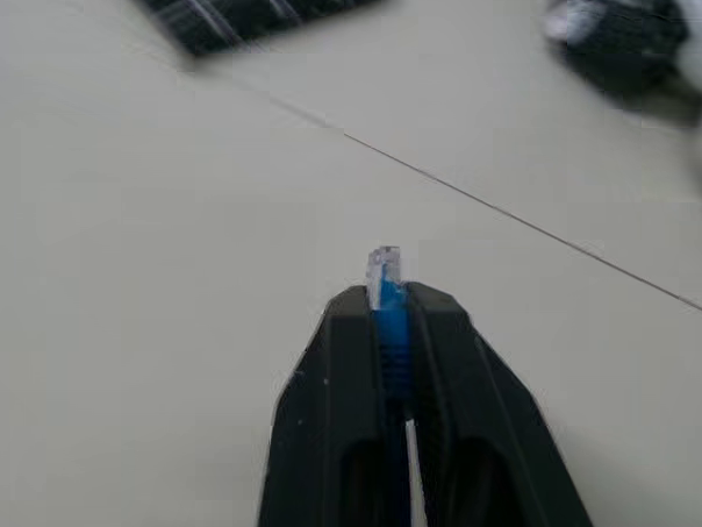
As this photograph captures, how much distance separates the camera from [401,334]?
0.080 meters

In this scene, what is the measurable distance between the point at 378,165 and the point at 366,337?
0.142 m

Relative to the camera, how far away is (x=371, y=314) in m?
0.079

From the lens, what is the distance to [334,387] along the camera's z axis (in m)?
0.063

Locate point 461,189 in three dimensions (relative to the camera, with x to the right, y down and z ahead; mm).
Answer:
(49, -33, 206)

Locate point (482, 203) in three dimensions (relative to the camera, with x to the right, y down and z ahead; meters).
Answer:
(0.059, -0.027, 0.206)

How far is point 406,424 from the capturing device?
0.077 m

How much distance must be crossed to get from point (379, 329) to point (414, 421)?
0.053 ft

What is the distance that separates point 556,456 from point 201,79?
8.55 inches

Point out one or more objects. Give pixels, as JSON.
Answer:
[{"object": "clear plug", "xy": [382, 263]}]

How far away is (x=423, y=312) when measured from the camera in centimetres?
7.7

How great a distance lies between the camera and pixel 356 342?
7.0 cm

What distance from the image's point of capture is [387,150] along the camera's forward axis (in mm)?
209

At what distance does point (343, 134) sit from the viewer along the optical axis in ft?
0.689

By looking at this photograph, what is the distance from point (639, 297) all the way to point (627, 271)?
12 millimetres
